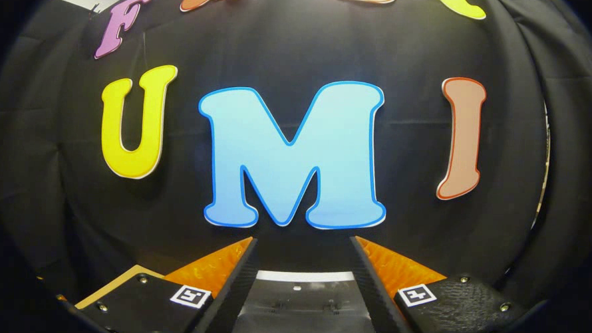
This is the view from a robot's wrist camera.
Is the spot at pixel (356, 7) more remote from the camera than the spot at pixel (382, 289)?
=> yep
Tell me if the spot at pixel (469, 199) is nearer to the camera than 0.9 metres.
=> yep
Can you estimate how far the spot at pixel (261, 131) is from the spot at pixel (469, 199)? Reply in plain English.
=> approx 0.489 metres
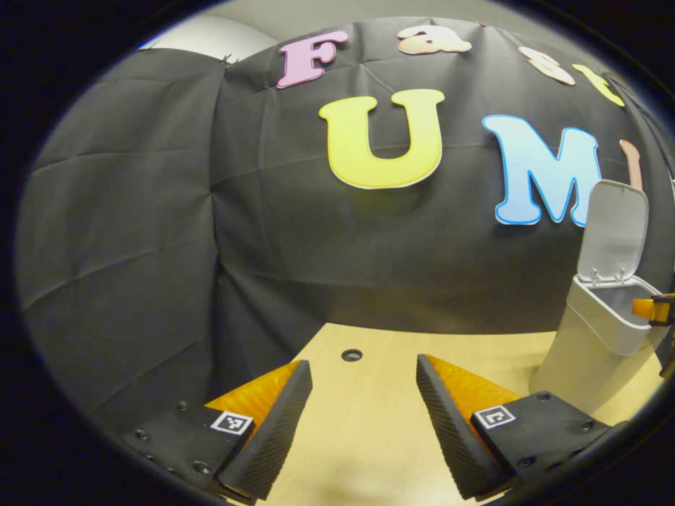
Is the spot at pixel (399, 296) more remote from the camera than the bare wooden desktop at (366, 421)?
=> yep
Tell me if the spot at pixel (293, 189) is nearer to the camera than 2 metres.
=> yep
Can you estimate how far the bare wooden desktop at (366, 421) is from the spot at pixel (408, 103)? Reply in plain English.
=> approx 0.917 metres
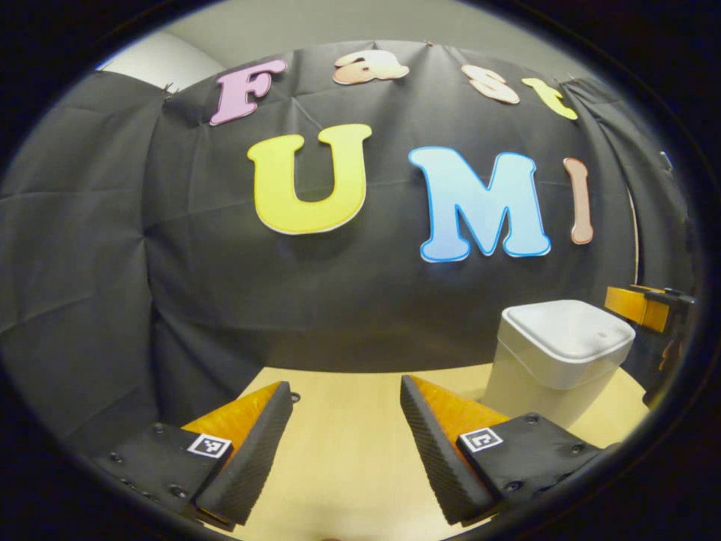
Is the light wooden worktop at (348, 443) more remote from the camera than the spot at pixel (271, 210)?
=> nope
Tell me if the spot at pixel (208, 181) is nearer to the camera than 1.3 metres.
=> yep
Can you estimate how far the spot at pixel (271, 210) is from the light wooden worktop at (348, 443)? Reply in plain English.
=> approx 0.705 metres
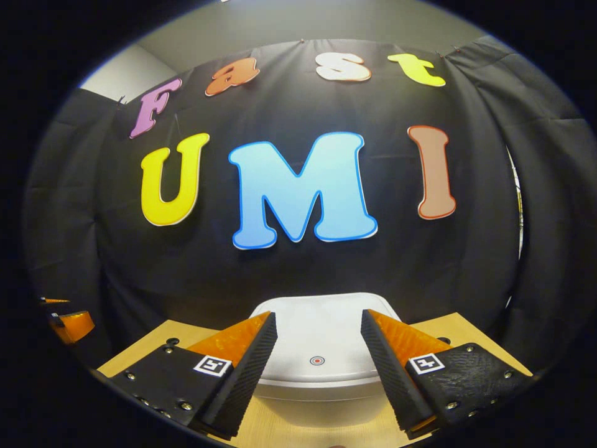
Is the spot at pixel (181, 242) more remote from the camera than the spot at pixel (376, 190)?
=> yep
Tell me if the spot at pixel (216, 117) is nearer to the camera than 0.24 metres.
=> nope
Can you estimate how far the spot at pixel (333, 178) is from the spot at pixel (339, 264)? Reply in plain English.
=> approx 0.230 metres
